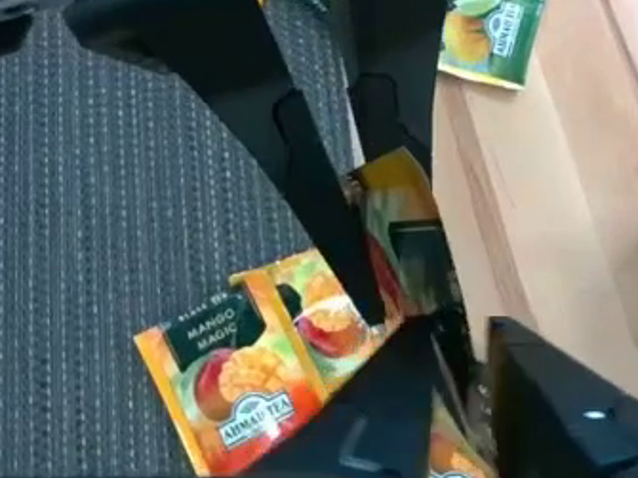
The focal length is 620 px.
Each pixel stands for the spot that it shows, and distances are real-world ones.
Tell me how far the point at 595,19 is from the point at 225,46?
0.278 m

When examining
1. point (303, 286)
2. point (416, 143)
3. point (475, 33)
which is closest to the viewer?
point (416, 143)

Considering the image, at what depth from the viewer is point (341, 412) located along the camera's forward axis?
0.231 ft

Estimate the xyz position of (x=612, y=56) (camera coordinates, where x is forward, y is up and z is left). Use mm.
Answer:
(310, 98, -156)

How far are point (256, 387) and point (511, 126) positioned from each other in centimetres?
17.7

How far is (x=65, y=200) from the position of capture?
31.7cm

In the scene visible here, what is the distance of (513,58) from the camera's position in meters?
0.312

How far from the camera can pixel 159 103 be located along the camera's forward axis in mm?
325

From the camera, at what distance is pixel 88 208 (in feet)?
1.032

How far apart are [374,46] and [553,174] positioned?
0.214 meters

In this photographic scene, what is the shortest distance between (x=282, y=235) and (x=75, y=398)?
0.383 feet

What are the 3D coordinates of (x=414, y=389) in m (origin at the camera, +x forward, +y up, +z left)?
(0.075, -0.018, -0.012)

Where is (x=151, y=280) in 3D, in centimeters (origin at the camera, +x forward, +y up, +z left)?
(30.3, -2.0, 7.6)

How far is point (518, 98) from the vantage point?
0.309 m

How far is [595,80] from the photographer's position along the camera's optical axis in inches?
12.11

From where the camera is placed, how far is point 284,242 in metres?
0.302

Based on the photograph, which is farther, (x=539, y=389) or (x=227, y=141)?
(x=227, y=141)

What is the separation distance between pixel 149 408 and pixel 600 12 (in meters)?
0.303

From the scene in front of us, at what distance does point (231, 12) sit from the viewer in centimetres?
10.5

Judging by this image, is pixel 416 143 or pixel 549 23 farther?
pixel 549 23

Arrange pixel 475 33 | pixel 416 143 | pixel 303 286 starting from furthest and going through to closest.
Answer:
pixel 475 33 > pixel 303 286 > pixel 416 143

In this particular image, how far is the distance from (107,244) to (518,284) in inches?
7.72

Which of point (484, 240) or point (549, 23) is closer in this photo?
point (484, 240)
